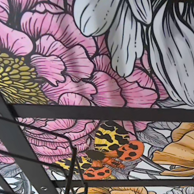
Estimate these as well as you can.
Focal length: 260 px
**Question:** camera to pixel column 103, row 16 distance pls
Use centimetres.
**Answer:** 24.0 centimetres

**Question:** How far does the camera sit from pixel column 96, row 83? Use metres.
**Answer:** 0.293 metres

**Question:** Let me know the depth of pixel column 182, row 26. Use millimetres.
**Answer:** 229 millimetres

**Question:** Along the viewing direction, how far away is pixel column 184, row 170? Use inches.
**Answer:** 15.6 inches

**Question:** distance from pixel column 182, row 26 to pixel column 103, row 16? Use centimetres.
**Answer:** 6.9 centimetres

